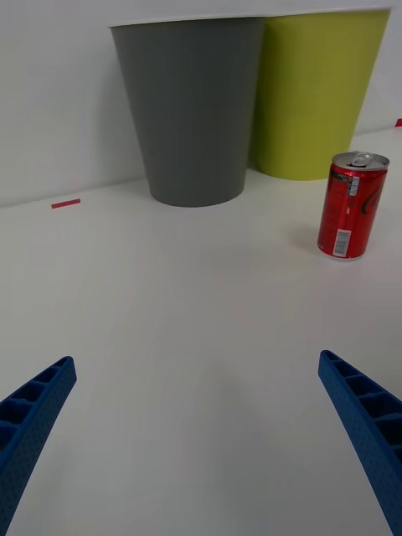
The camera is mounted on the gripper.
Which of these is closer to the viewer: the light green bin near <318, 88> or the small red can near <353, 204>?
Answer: The small red can
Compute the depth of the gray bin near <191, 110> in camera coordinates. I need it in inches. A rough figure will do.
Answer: 16 inches
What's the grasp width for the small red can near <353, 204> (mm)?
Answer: 50 millimetres
